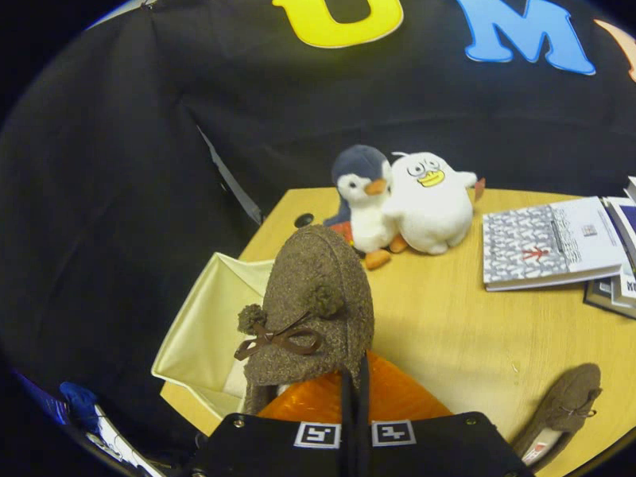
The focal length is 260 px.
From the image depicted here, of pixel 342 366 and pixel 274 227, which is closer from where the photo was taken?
pixel 342 366

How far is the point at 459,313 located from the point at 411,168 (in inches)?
11.49

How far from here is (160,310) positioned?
85.0 cm

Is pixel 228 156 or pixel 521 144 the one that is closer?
pixel 521 144

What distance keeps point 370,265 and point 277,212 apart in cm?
42.5

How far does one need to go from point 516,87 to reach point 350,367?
0.674 metres

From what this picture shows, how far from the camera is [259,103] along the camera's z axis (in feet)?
2.280

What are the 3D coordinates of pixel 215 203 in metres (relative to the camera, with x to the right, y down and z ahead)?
(-0.422, -0.163, 1.008)

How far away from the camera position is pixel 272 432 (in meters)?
0.060

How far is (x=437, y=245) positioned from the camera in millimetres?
442

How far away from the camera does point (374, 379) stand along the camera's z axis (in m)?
0.103

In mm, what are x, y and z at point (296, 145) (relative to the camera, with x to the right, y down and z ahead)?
(-76, -335, 771)

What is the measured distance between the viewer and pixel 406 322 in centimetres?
39.4

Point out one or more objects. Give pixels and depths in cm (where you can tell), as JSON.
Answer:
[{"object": "open storage box", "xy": [201, 335], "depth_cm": 39.1}, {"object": "held shoe", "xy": [315, 304]}, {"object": "table", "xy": [475, 343], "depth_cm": 31.2}]

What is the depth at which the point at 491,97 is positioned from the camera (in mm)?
413

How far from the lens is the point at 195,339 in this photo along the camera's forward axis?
379 mm

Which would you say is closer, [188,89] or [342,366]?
[342,366]

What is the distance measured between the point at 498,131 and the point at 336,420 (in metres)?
0.682
